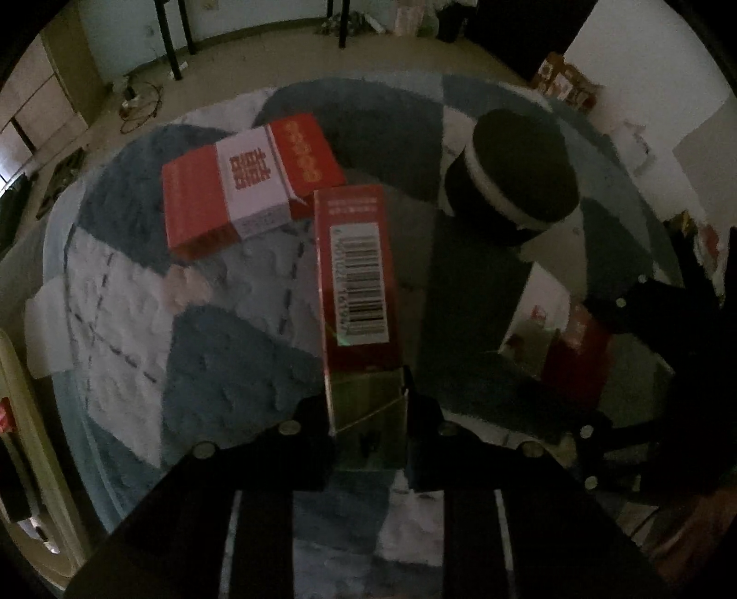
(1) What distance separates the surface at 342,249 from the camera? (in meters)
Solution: 0.084 meters
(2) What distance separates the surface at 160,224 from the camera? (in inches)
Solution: 5.1 inches
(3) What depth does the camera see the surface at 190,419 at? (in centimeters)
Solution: 11.4 centimeters
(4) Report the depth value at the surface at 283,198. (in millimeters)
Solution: 120 millimeters
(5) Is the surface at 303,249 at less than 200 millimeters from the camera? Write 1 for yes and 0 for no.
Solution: 1
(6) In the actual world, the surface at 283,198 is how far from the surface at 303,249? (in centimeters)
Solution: 2.9 centimeters
